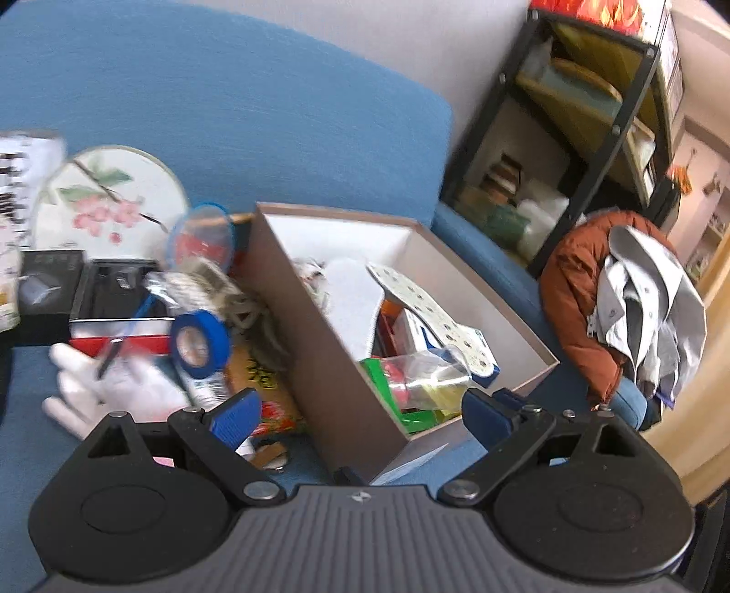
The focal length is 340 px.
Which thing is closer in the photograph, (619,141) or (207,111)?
(207,111)

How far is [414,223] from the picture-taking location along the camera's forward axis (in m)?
0.511

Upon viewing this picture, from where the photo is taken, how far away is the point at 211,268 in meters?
0.326

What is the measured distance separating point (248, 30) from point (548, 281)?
1.729 ft

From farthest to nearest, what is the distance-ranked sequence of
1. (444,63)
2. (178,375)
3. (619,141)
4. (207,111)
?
(444,63) → (619,141) → (207,111) → (178,375)

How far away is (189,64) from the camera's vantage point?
10.35 inches

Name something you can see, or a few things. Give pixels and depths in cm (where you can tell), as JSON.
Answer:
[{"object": "white glove", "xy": [113, 388], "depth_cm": 20.5}, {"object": "black metal shelf", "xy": [570, 137], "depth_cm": 70.3}, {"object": "clear bag", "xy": [424, 374]}, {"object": "black case", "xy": [119, 291], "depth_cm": 26.7}, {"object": "insole", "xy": [434, 314], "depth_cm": 40.9}, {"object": "brown cardboard box", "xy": [319, 364], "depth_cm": 26.3}]

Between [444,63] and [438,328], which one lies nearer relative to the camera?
[438,328]

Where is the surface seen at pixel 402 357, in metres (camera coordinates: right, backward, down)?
(0.042, -0.332, 0.049)

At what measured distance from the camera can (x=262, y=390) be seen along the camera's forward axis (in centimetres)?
28.0

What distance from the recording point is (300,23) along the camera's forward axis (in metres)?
0.347

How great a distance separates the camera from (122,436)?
0.074 metres

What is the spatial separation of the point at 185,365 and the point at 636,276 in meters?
0.619

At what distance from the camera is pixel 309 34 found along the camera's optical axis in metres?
0.364

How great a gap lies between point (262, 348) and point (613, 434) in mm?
280

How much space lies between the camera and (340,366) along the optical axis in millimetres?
240

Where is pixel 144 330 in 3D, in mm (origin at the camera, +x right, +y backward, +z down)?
(-186, -250, 19)

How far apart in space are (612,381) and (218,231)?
1.719ft
